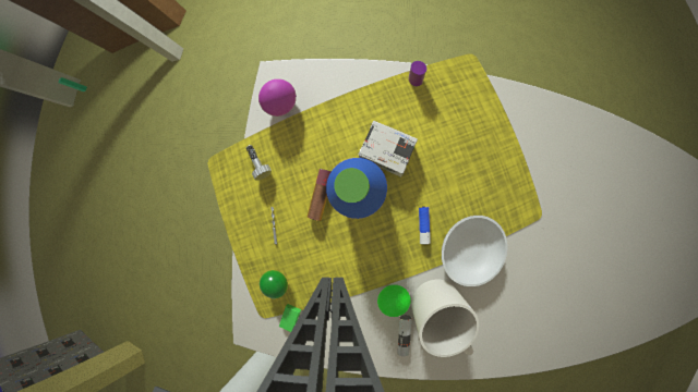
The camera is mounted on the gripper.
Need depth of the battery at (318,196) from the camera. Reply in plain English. From where the picture was taken, the battery at (318,196) is about 35.1 cm away.
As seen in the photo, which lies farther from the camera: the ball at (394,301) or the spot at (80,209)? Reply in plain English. Comparing the ball at (394,301) with the spot at (80,209), the object at greater depth is the spot at (80,209).
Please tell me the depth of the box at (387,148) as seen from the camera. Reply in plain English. Relative to the camera, the box at (387,148) sits at a depth of 32.7 cm.
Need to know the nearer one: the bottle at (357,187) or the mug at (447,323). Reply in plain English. In the comparison between the bottle at (357,187) and the mug at (447,323), the closer to the camera is the bottle.
